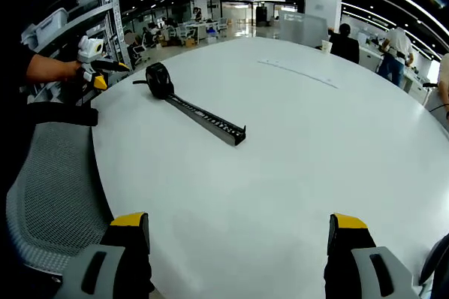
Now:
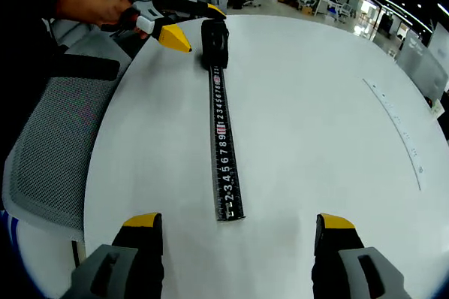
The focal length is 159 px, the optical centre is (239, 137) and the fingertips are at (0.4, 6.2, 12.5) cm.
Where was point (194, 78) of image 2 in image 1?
[156, 106]
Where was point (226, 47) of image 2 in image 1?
[170, 80]
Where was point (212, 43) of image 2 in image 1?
[157, 81]
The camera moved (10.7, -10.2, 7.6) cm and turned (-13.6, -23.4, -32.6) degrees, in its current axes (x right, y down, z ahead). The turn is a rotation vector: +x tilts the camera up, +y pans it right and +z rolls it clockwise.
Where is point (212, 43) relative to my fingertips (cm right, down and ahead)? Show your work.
In image 1: (157, 81)
Lens distortion: significant, but it mostly cancels in the depth
Corrected for the turn = (157, 81) rotated by (13.6, 23.4, 32.6) degrees = (274, 21)
Parallax in x = 274 - 212 = 62 px
Pixels from centre = 274 - 239 = 35 px
Depth = (focal length * move right - pixels from centre * move ahead) / parallax = (159 * 10.7 - 35 * 7.6) / 62 = (1701.3 - 266) / 62 = 1435.3 / 62 = 23.1 cm
Right of the camera ~ -4.5 cm
Down from the camera ~ -15.8 cm
Offset = (right, down, depth) - fingertips = (-4.5, -15.8, 23.1) - (0.4, 6.2, 12.5) = (-4.9, -22.0, 10.6) cm
Between the fingers? no
